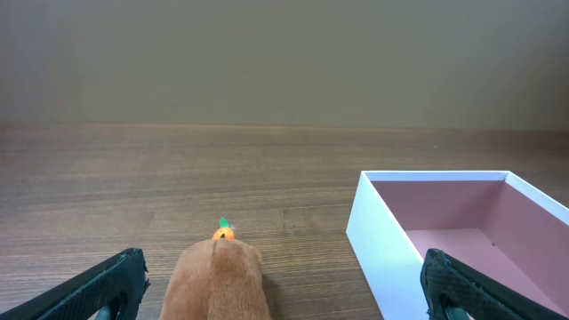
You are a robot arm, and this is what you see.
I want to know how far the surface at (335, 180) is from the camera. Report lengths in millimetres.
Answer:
464 mm from the camera.
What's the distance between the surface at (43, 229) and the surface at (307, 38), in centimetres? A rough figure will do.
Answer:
They're about 50 cm apart.
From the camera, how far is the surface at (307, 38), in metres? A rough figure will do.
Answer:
It's roughly 0.56 m from the lens.
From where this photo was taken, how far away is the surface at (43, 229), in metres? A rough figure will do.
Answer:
Its depth is about 0.32 m.
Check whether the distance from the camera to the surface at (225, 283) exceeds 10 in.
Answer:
No
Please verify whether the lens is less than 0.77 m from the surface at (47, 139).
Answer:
Yes
